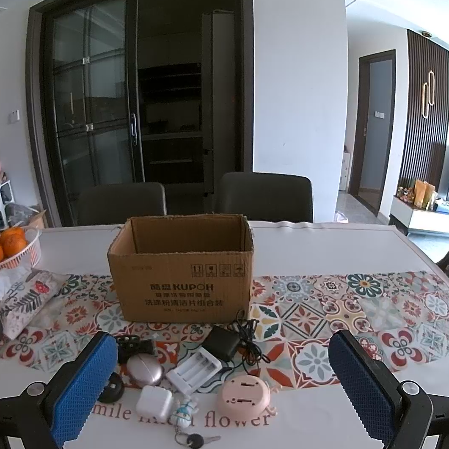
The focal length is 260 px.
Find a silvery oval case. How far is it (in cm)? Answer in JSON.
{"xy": [144, 369], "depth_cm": 34.6}
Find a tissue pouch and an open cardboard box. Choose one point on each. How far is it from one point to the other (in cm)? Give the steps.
Tissue pouch: at (25, 300), depth ~ 43.0 cm
Open cardboard box: at (182, 280), depth ~ 40.1 cm
Gap in the image plane ~ 35.5 cm
Depth gap = 43.0 - 40.1 = 2.9 cm
Straight-line distance = sqrt(gap in the image plane**2 + depth gap**2) = sqrt(35.5**2 + 2.9**2) = 35.6 cm
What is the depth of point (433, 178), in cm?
214.9
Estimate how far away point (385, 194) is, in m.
2.54
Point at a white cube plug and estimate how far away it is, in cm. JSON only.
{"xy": [155, 402], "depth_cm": 30.0}
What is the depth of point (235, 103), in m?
1.49
